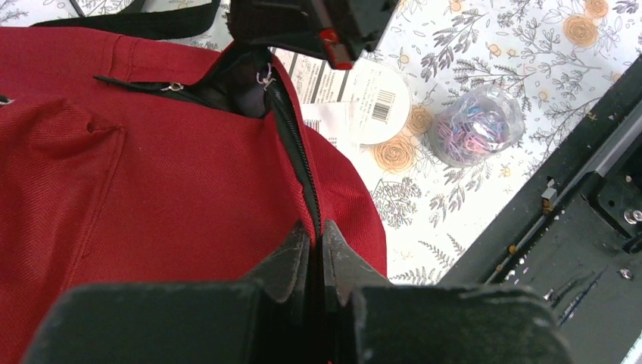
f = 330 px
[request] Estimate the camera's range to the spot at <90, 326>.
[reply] 0.031 meters.
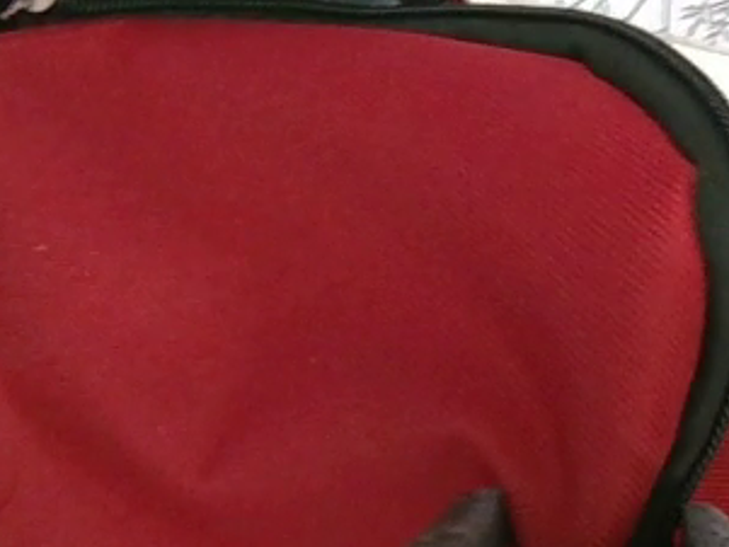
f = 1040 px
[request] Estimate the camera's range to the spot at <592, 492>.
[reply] 0.132 meters.
